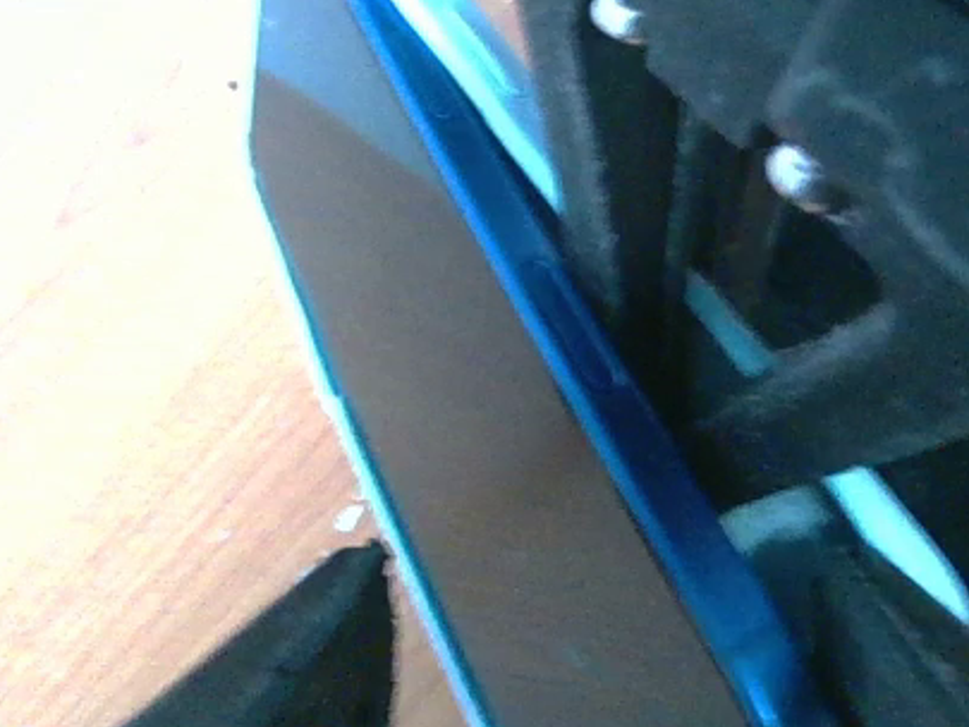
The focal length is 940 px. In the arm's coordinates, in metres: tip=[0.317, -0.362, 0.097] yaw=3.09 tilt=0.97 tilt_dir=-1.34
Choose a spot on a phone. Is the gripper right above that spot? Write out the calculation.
Phone: pixel (618, 654)
Going straight down, the gripper lands at: (606, 606)
Gap right in the picture ≈ -0.001 m
Gap up in the picture ≈ -0.004 m
Picture right, in the arm's axes = (cos(yaw), sin(yaw)) = (cos(3.09), sin(3.09)) = (-0.999, 0.052)
Picture up, in the arm's axes = (-sin(yaw), cos(yaw)) = (-0.052, -0.999)
Move = gap right × picture right + gap up × picture up = -0.001 × (-0.999, 0.052) + (-0.004) × (-0.052, -0.999) = (0.001, 0.004) m
Target = tip + move = (0.317, -0.362) + (0.001, 0.004) = (0.318, -0.358) m
Length of the move = √(0.001² + 0.004²) = 0.004 m
Lined up (within 0.02 m)? 0.004 < 0.02, so yes
